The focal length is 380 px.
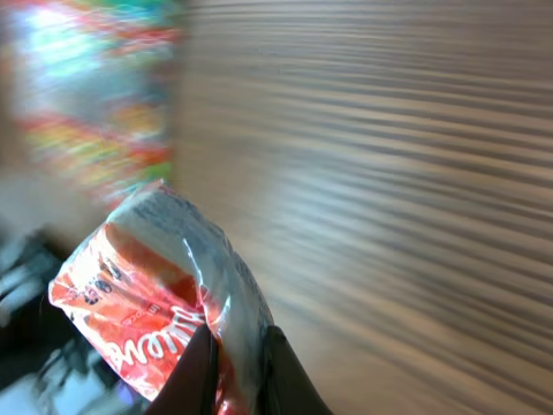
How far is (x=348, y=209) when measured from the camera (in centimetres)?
17.7

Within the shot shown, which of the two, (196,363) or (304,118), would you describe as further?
(304,118)

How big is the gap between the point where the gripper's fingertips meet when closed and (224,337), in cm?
1.6

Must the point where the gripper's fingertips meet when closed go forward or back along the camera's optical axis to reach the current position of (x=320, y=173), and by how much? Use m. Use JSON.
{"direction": "forward", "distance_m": 0.084}

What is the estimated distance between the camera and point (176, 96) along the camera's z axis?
8.32 inches

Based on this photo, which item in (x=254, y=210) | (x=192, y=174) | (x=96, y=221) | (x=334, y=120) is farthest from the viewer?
(x=96, y=221)

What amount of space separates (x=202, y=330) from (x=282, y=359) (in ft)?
0.074

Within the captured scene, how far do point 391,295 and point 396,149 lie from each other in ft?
0.240

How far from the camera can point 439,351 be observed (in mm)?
181

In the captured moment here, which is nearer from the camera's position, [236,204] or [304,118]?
[304,118]

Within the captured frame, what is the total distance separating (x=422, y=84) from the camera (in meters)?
0.136

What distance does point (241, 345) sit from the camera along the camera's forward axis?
0.265ft

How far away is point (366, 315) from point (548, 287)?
0.266 feet

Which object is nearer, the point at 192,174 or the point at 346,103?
the point at 346,103

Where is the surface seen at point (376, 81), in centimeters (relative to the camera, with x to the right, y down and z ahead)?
(3.7, -4.8, 14.5)

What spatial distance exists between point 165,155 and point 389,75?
0.148 meters

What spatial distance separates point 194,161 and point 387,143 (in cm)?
12.3

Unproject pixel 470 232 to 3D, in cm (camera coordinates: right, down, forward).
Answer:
(7.3, 0.9, 14.9)

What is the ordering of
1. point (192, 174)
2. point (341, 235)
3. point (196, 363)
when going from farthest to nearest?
1. point (192, 174)
2. point (341, 235)
3. point (196, 363)

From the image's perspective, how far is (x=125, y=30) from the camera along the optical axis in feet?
0.623

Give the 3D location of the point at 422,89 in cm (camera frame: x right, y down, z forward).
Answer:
(5.1, -4.2, 13.7)

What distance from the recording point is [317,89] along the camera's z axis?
161 mm

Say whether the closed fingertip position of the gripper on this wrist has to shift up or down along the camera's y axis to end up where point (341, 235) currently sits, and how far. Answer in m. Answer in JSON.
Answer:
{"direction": "up", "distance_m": 0.021}

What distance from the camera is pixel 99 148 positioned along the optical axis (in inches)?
9.53

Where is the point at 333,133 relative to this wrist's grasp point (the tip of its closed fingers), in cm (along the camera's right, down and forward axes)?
(3.3, -6.7, 7.1)

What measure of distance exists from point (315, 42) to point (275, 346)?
0.400 feet

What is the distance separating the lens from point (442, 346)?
179 mm
